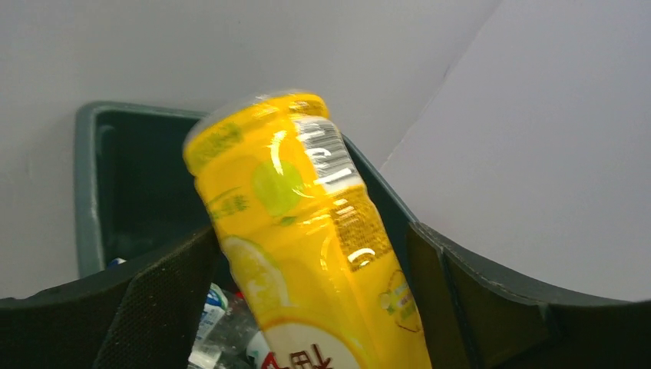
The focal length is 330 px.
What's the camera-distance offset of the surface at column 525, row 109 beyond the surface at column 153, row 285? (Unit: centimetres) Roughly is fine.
60
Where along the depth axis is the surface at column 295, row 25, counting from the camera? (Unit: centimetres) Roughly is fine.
33
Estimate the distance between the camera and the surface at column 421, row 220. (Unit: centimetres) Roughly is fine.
89
